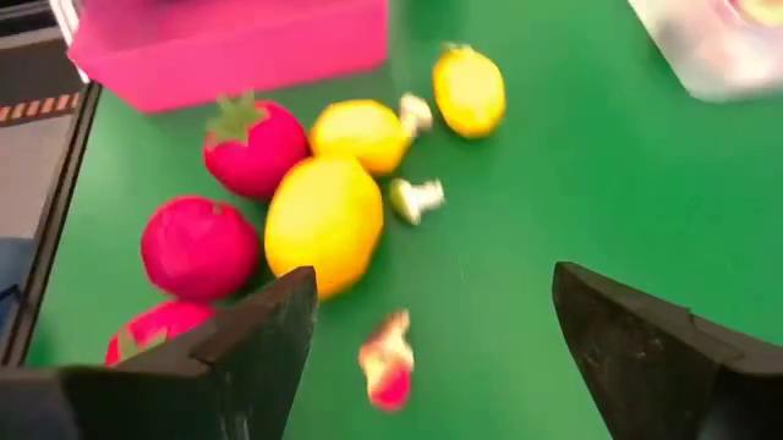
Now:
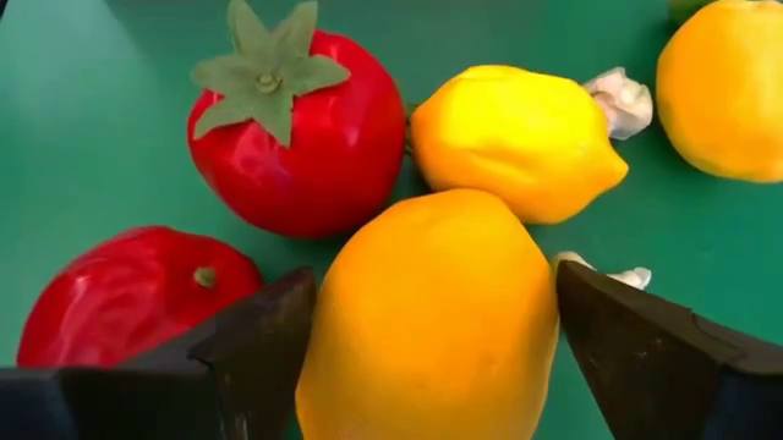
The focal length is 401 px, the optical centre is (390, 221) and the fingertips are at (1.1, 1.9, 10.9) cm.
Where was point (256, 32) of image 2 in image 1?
[229, 107]
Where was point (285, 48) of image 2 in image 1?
[241, 111]
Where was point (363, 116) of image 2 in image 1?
[279, 131]
